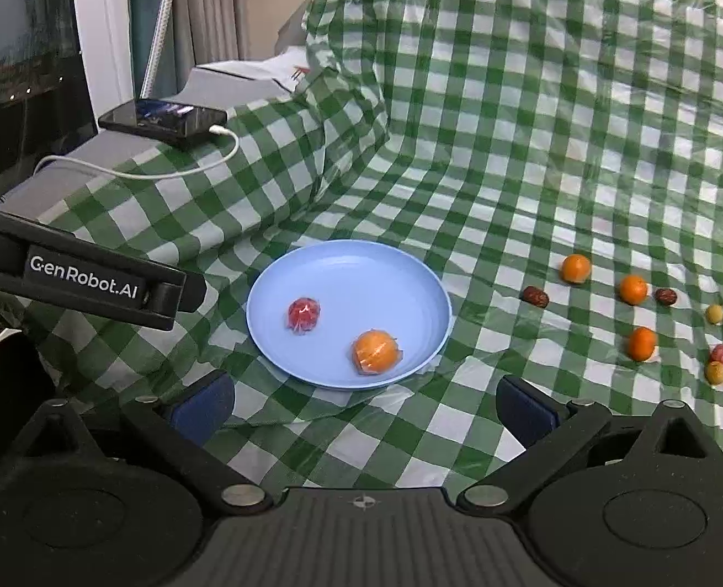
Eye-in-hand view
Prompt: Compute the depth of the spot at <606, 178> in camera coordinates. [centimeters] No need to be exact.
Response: roughly 55cm

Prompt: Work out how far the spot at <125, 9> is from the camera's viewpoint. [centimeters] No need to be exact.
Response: roughly 72cm

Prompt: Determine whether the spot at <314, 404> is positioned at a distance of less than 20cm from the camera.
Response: no

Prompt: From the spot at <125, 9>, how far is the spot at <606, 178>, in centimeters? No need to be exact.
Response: roughly 112cm

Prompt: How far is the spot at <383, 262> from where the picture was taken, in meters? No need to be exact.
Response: roughly 0.46m

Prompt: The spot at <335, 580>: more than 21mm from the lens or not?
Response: yes

